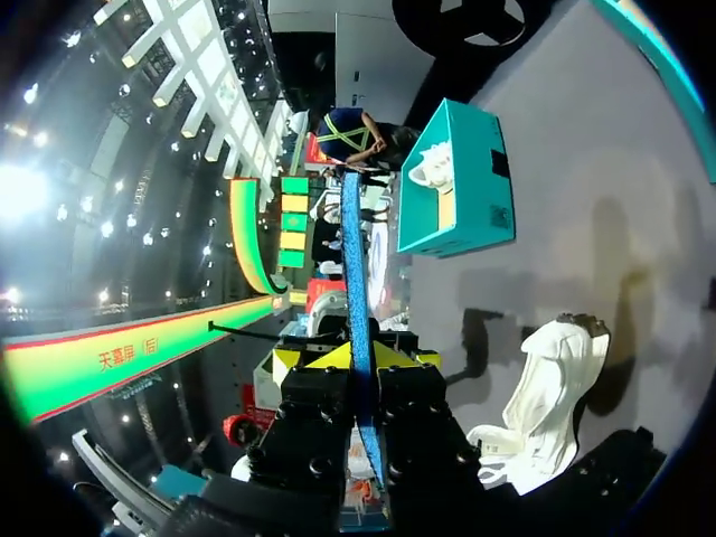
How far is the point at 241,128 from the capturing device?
225.15 inches

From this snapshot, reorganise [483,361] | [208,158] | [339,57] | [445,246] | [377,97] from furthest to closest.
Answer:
[208,158], [377,97], [339,57], [445,246], [483,361]

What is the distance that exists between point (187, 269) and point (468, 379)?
6.884 m

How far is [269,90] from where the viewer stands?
5.892 meters

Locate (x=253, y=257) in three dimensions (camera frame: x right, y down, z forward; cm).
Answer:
(-338.0, 1.4, 674.0)

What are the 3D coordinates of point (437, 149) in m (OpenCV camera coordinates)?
(0.186, -0.270, 0.529)

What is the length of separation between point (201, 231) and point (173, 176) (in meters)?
1.838

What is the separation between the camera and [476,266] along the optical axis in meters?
0.522

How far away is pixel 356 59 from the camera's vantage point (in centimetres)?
143.0

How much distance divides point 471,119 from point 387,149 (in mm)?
1682

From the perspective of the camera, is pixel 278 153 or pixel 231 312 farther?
pixel 278 153

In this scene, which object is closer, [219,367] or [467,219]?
[467,219]

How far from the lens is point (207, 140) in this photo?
4.893 metres

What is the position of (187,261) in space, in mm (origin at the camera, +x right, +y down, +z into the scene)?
(-4761, 104, 5130)

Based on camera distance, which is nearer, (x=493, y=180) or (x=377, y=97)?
(x=493, y=180)

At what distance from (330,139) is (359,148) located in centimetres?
26.6

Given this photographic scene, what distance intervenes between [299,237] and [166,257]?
4004mm

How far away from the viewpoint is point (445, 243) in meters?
0.506

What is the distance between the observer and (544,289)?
0.298 metres

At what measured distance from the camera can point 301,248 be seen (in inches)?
276.21

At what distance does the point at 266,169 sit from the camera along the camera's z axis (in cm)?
710.1

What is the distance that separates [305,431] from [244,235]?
7.391 m

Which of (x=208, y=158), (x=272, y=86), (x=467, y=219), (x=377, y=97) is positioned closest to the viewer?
(x=467, y=219)
